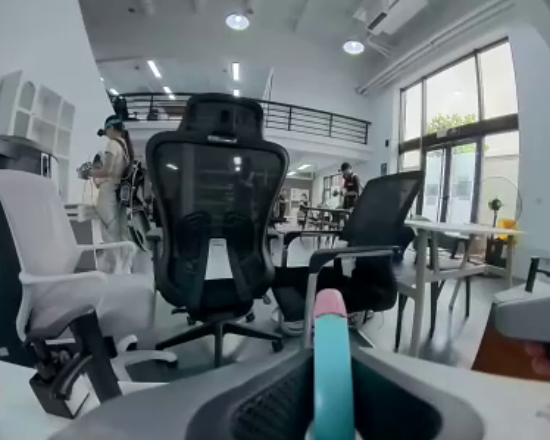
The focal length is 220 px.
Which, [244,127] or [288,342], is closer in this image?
[244,127]

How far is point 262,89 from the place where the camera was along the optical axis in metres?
5.239

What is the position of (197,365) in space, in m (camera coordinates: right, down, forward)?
(-0.382, 0.660, 0.910)

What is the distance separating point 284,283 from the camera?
3.130 feet

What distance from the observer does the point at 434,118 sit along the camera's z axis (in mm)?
3660

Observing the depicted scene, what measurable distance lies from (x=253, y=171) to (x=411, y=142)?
194.42 inches

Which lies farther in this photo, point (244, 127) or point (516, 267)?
point (516, 267)

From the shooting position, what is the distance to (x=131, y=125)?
15.971 feet

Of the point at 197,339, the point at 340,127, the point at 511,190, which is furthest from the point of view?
the point at 340,127

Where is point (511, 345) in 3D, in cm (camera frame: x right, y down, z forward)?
(91.3, 49.9, 48.8)

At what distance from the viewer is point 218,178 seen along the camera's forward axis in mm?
790

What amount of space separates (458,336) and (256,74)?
621.6 cm

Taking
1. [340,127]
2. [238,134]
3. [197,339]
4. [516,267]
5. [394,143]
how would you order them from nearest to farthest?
1. [238,134]
2. [197,339]
3. [516,267]
4. [394,143]
5. [340,127]

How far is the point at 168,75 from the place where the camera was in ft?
16.550

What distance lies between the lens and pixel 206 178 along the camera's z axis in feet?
2.558

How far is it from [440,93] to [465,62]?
81.2 centimetres

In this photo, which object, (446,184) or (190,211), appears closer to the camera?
(190,211)

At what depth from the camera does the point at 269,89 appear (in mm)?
5108

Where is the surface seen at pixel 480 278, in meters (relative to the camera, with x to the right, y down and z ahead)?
(2.652, 0.758, 2.070)

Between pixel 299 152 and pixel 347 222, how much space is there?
466.0 centimetres

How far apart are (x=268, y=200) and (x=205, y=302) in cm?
45.1

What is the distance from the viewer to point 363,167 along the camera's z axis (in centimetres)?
563.5

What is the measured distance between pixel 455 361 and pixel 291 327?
97.6 centimetres
